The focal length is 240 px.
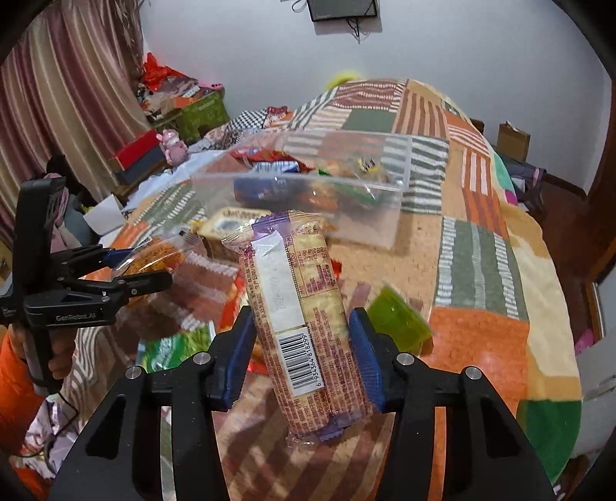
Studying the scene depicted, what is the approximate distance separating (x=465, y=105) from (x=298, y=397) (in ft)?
5.778

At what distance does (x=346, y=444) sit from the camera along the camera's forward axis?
0.381 ft

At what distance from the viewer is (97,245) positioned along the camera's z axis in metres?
0.196

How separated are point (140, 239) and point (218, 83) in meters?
1.835

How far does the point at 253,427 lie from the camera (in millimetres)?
125

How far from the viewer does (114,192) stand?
3.291 ft

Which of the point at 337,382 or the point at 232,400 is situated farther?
the point at 337,382

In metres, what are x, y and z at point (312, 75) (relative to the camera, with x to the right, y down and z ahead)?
(0.076, -1.224, 1.278)

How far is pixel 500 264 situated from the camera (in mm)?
187

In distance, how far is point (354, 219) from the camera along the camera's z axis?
22.7 cm

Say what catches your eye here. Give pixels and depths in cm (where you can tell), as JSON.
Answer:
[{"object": "clear plastic bin", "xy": [366, 220]}, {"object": "green jelly cup", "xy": [400, 320], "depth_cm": 14.5}, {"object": "green box", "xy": [200, 116], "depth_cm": 140.6}]

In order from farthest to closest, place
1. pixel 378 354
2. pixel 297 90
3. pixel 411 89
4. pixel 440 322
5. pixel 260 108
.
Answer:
pixel 260 108
pixel 297 90
pixel 411 89
pixel 440 322
pixel 378 354

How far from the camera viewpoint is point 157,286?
0.577 feet

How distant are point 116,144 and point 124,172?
759 mm

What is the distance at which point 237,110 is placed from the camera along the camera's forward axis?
1.663 meters

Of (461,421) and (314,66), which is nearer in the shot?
(461,421)

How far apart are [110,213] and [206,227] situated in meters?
0.740

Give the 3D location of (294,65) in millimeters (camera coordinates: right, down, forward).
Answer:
(-47, -1302, 1246)
